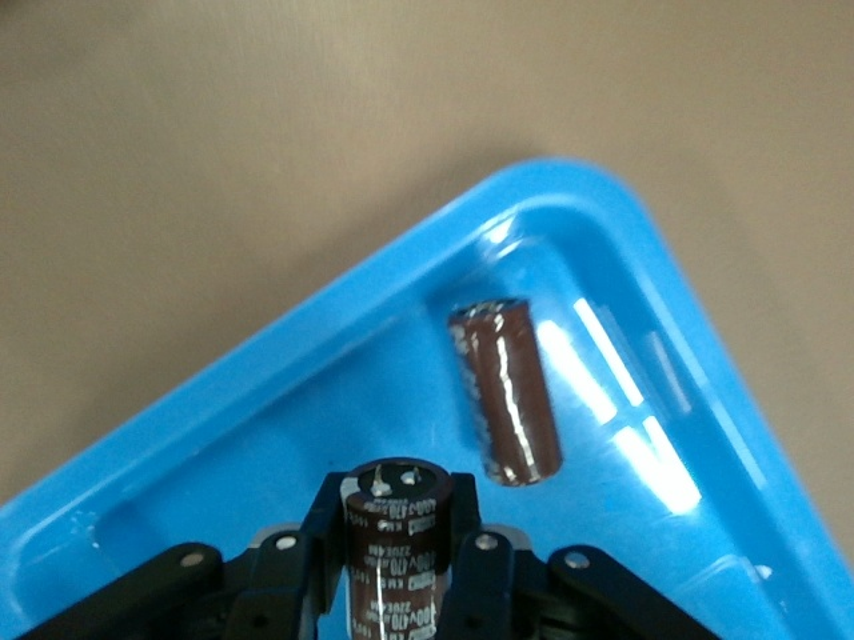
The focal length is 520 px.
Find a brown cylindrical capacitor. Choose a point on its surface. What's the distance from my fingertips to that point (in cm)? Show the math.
Where the fingertips would meet: at (398, 521), depth ≈ 16.4 cm
Brown cylindrical capacitor: at (494, 334), depth ≈ 16.6 cm
Forward = object depth − fingertip depth = 16.6 − 16.4 = 0.2 cm
Right of the fingertips ≈ 3.0 cm
Down from the fingertips ≈ -6.0 cm
Distance = √(forward² + right² + down²) = √(0.2² + 3.0² + (-6.0)²) = 6.7 cm
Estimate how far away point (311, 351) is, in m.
0.162
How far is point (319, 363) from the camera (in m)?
0.185
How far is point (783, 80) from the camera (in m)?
0.182
